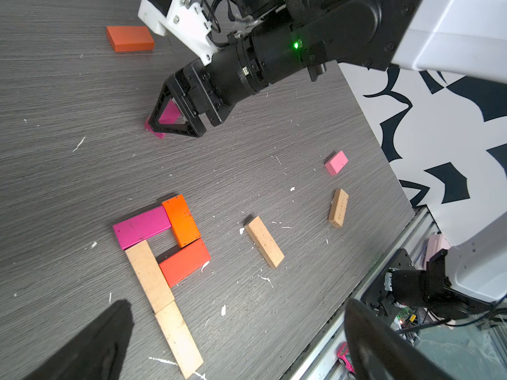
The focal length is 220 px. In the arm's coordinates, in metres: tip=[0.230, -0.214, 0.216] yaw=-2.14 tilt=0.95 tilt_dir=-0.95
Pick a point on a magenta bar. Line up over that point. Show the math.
Magenta bar: pixel (142, 227)
Where the gripper would land: (157, 296)
Offset right in the image ≈ -0.026 m
Offset up in the image ≈ 0.071 m
Image right, in the arm's axes = (cos(yaw), sin(yaw)) = (cos(-2.14), sin(-2.14)) = (-0.539, -0.842)
Image up, in the arm's axes = (-sin(yaw), cos(yaw)) = (0.842, -0.539)
Move = offset right * image right + offset up * image up = -0.026 * (-0.539, -0.842) + 0.071 * (0.842, -0.539) = (0.074, -0.016) m
New position = tip + move = (0.230, -0.214) + (0.074, -0.016) = (0.304, -0.230) m
Length of the move = sqrt(0.074^2 + (-0.016)^2) = 0.076 m
Lined up before the move (within 0.02 m)? 0.076 >= 0.02, so no
